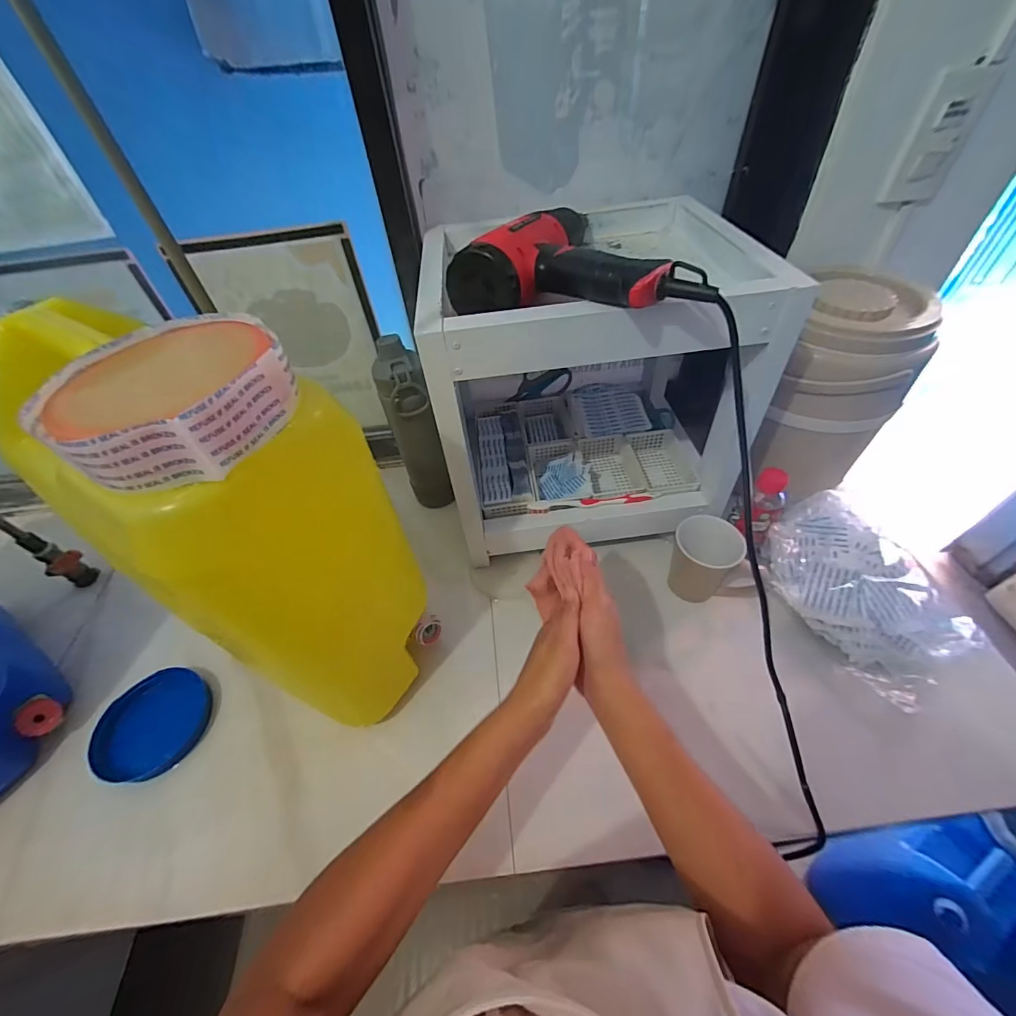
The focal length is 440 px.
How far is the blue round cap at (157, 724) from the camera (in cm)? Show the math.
Endpoints: (93, 774), (208, 682)
True size ≈ 17.6 cm
Size in pixels = √((208 - 93)² + (774 - 682)²) = 147 px
Distance from the camera = focal length · true size / size in pixels = 440 · 17.6 / 147 = 52.7 cm
